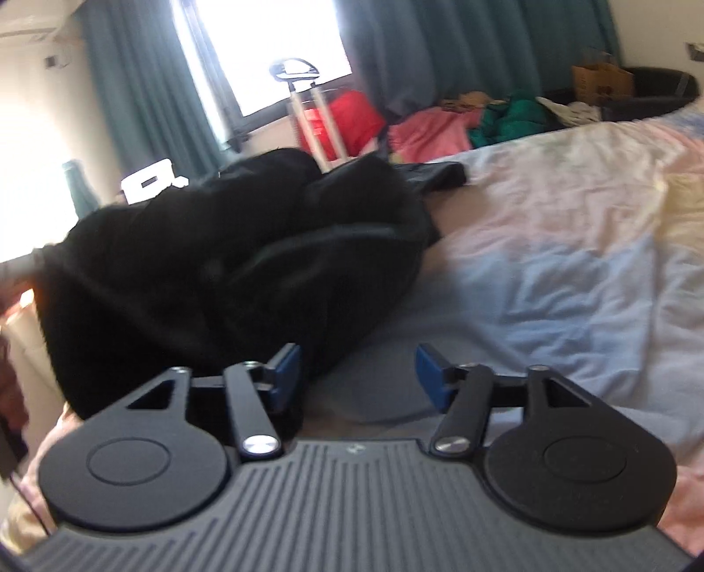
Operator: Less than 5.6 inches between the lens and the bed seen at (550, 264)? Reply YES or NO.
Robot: NO.
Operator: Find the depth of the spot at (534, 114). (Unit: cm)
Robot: 108
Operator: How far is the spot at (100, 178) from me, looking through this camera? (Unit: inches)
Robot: 62
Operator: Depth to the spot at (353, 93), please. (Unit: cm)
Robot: 126
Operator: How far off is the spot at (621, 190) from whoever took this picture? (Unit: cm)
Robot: 34
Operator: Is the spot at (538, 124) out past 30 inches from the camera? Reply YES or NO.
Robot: YES.
